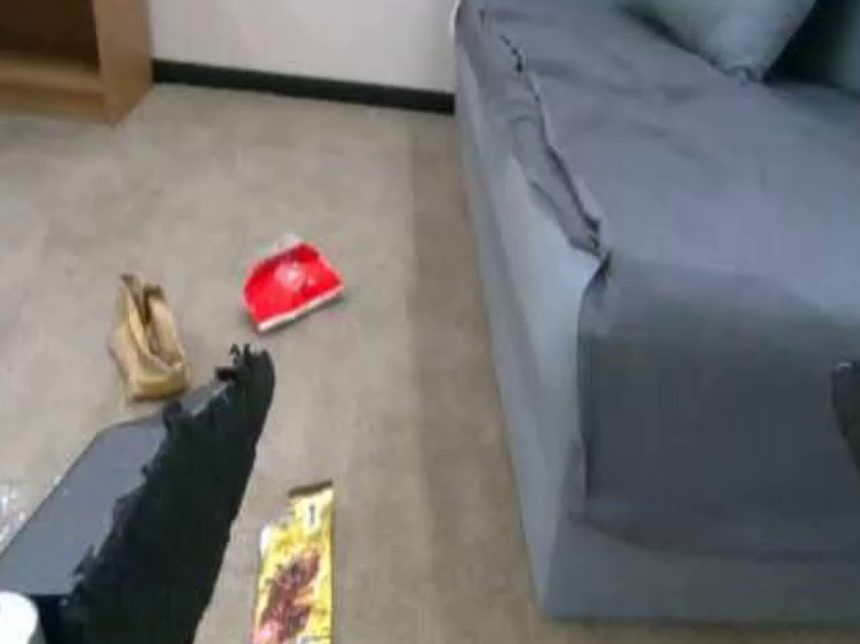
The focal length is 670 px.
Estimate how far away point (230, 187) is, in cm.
136.2
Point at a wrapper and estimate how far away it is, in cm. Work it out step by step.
Location: (293, 596)
Edge pixels: (253, 596), (335, 596)
Apparent span = 335 - 253 = 82 px
Actual span ≈ 7.9 cm
Depth = focal length × actual span / apparent span = 670 × 7.9 / 82 = 64.5 cm
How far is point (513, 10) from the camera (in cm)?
130.4
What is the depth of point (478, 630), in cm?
67.2
